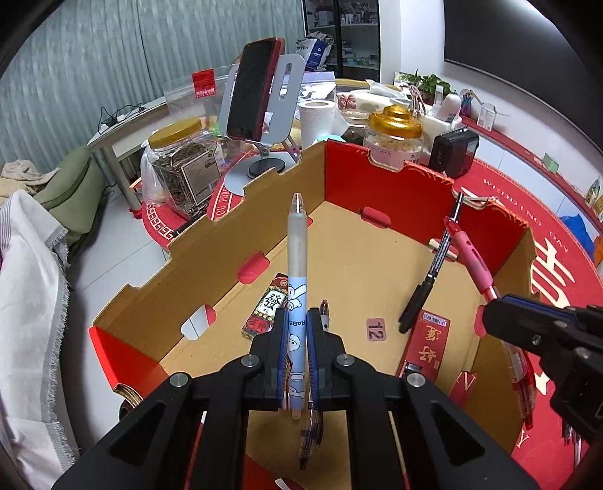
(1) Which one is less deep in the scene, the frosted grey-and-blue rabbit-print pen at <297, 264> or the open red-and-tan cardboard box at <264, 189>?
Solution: frosted grey-and-blue rabbit-print pen
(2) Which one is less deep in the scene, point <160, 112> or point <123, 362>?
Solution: point <123, 362>
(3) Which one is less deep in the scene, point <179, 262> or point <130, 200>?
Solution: point <179, 262>
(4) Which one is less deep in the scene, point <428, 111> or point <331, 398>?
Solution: point <331, 398>
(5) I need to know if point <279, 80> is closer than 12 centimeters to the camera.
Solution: no
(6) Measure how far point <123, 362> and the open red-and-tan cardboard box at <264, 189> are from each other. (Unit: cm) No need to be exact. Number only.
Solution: 18
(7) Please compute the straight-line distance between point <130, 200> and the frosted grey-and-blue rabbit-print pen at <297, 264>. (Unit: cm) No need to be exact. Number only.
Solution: 129
